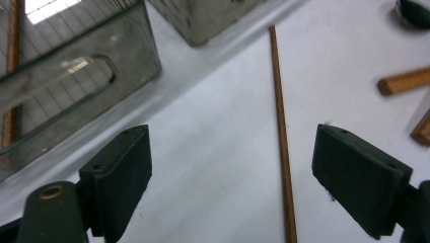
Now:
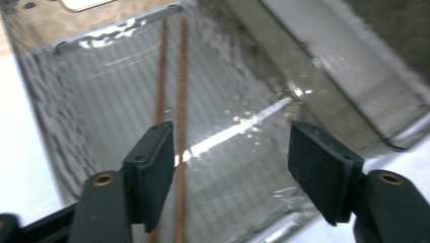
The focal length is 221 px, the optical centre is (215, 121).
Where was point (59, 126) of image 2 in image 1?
out of view
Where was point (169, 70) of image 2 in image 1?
out of view
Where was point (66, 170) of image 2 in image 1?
out of view
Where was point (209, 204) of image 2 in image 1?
[54, 98]
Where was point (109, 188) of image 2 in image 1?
on the gripper
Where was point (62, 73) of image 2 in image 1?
out of view
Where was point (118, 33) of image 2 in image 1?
out of view
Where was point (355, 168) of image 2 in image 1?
on the gripper
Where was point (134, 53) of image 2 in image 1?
out of view
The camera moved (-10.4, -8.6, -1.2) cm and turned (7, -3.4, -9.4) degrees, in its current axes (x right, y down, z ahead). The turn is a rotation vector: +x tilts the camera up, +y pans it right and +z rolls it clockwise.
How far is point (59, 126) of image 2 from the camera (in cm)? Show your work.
Same point in image 1: out of view, so can't triangulate
Estimated depth ≈ 15.2 cm
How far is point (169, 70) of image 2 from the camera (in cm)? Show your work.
Same point in image 1: out of view, so can't triangulate
Estimated depth ≈ 23.5 cm
